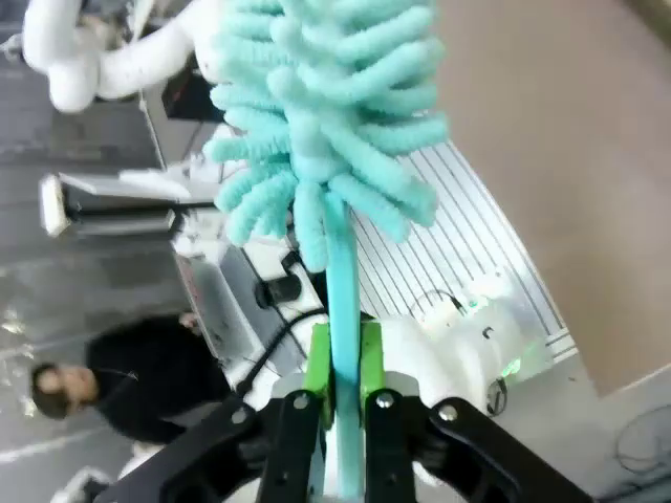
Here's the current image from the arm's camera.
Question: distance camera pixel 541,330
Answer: About 67.7 cm.

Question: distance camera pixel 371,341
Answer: About 12.9 cm.

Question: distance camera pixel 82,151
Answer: About 295.4 cm.

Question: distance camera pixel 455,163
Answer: About 76.9 cm.

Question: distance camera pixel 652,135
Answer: About 38.9 cm.

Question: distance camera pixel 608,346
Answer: About 47.2 cm.

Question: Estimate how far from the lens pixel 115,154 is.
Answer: About 322.8 cm.

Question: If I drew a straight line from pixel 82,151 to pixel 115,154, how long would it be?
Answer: About 36.5 cm.

